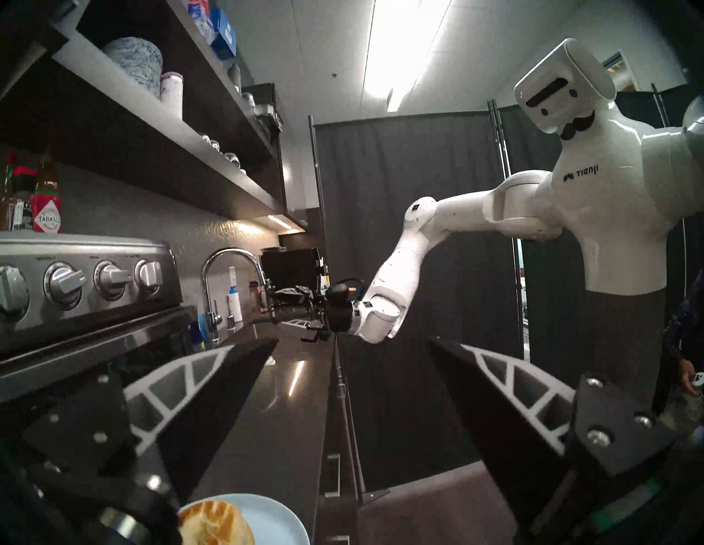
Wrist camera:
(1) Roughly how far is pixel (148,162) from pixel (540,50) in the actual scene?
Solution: 344.8 centimetres.
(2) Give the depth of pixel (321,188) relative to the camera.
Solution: 112.6 centimetres.
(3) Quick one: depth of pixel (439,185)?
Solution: 112.9 centimetres.
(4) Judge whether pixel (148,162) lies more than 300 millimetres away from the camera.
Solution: Yes.
